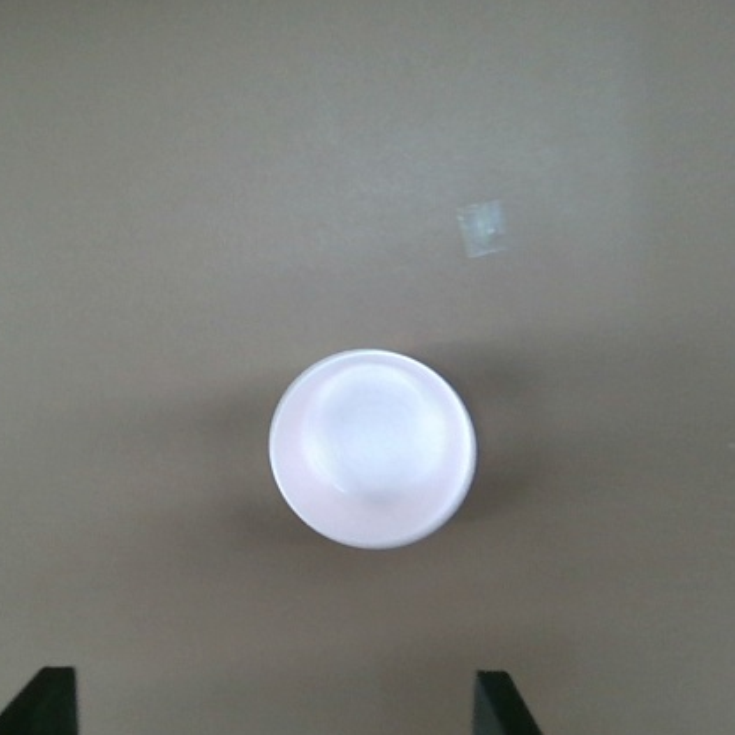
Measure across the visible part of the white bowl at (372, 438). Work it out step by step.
Actual size ≈ 12.5 cm
Edges: (270, 448), (475, 448)
Apparent size = 475 − 270 = 205 px
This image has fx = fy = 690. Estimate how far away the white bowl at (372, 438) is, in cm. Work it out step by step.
Distance from the camera = focal length × actual size / apparent size = 690 × 12.5 / 205 = 42.1 cm
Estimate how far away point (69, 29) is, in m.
0.408
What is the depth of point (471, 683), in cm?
47.6
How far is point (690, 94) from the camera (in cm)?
38.4
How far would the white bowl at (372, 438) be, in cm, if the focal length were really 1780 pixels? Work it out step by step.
Distance from the camera = focal length × actual size / apparent size = 1780 × 12.5 / 205 = 108.5 cm
